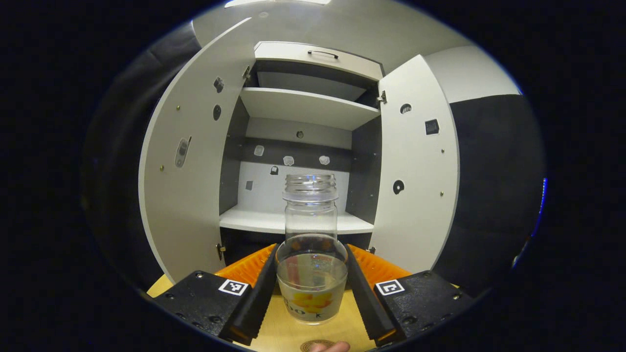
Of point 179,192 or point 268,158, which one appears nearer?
point 179,192

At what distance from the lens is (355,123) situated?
59.6 centimetres

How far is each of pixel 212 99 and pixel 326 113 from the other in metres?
0.41

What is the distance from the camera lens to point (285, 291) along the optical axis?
0.312ft

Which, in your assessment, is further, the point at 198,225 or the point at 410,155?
the point at 410,155

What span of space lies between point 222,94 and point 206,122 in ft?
0.31

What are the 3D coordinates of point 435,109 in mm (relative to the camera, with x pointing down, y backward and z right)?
(-174, -232, 272)

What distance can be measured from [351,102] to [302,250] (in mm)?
498

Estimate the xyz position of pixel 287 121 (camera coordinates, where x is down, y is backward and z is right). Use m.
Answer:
(-0.284, -0.640, -0.108)

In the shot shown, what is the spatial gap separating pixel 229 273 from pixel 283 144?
0.61 metres

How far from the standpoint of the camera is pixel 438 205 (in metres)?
0.23

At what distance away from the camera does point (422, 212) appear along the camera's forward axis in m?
0.26

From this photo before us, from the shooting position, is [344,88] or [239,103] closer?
[239,103]

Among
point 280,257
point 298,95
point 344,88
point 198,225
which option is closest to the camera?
point 280,257

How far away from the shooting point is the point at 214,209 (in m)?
0.31

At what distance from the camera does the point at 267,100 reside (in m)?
0.46

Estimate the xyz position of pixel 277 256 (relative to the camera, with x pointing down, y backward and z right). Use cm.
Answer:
(7.3, -11.2, -2.8)

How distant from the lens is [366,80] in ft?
1.50

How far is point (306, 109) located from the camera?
515mm

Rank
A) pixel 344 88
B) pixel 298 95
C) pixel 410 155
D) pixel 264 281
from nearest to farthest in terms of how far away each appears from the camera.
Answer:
1. pixel 264 281
2. pixel 410 155
3. pixel 298 95
4. pixel 344 88

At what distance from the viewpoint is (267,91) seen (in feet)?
1.29

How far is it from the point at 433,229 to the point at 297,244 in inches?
11.17

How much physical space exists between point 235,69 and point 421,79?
47.2 centimetres
